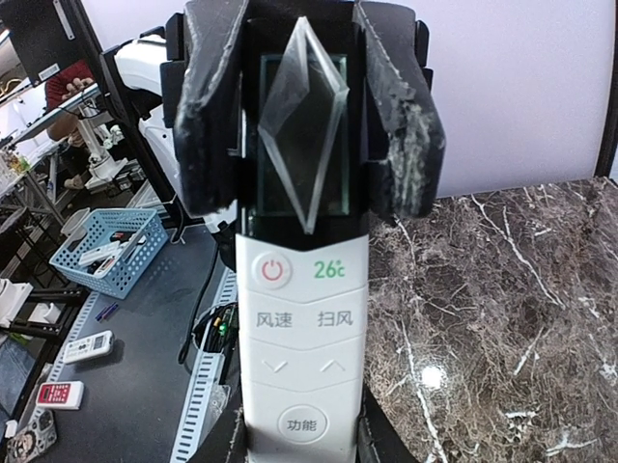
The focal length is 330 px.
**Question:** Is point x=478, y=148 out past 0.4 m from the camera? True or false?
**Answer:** True

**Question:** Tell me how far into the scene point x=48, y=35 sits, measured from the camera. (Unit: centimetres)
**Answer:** 51.1 cm

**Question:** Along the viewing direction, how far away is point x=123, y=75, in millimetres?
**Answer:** 347 mm

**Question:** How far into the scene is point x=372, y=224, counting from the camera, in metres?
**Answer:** 0.598 m

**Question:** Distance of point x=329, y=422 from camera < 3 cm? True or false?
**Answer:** False

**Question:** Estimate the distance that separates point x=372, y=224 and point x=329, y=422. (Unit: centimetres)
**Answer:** 53.9 cm

